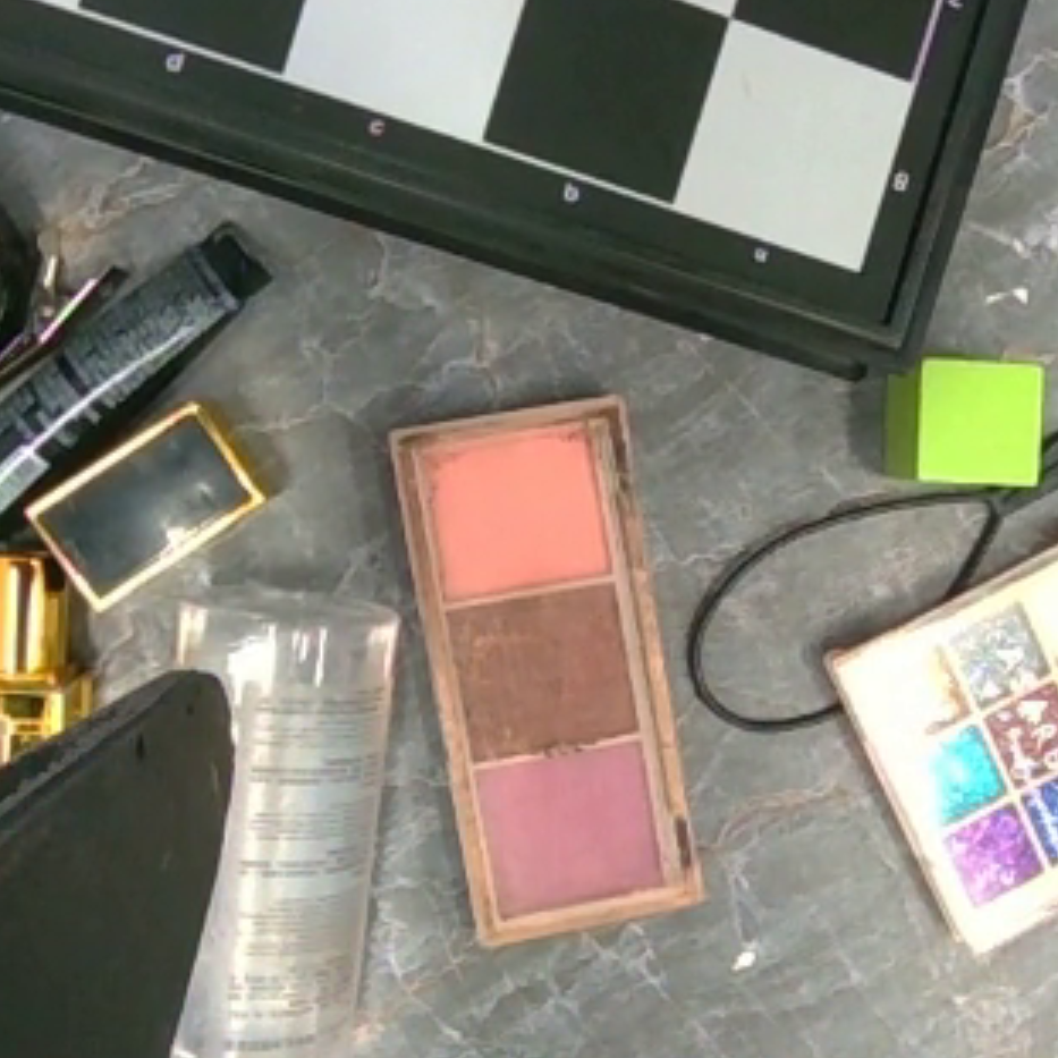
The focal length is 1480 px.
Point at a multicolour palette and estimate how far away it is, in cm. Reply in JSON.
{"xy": [1005, 726], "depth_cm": 31.0}
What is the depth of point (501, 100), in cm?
25.7
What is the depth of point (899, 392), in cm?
29.3
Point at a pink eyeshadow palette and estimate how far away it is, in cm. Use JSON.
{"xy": [546, 665], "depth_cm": 29.6}
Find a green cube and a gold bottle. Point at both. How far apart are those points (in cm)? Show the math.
Green cube: at (961, 420), depth ≈ 28.7 cm
Gold bottle: at (11, 665), depth ≈ 27.1 cm
Offset across the image ≈ 18.4 cm
Depth offset = 28.7 - 27.1 = 1.6 cm
Straight-line distance = sqrt(offset across the image^2 + depth offset^2) = sqrt(18.4^2 + 1.6^2) = 18.5 cm
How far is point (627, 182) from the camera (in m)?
0.261
